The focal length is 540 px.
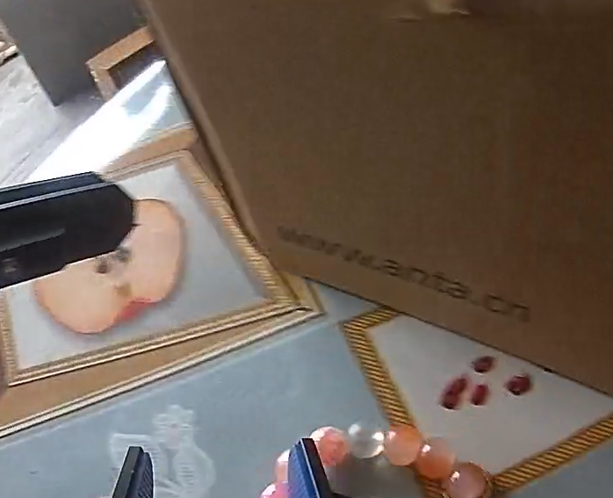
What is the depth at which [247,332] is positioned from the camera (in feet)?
0.548

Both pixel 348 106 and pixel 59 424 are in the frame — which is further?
pixel 59 424

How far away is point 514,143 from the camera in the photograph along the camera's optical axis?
9.3 centimetres

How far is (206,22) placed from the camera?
0.361ft

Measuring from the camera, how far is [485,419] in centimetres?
13.3

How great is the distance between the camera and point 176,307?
17.9 centimetres

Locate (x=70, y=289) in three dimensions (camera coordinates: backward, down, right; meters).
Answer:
(-0.196, 0.014, -0.091)

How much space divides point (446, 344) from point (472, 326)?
0.011m

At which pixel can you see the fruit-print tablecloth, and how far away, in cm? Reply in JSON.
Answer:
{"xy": [64, 444], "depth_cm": 15.0}

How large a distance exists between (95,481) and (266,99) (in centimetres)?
11.7

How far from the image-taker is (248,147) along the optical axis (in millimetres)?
138

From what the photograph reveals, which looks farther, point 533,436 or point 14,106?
point 14,106

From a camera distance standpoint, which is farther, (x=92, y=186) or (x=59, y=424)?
(x=59, y=424)

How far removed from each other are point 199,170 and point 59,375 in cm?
10.5

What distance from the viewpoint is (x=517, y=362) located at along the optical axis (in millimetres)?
141

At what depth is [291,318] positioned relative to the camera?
16.7 centimetres

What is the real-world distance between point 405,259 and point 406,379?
0.034 meters

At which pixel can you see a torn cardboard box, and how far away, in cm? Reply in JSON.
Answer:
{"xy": [573, 146], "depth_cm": 8.5}

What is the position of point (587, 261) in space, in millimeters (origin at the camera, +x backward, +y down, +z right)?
(-102, 1, 59)
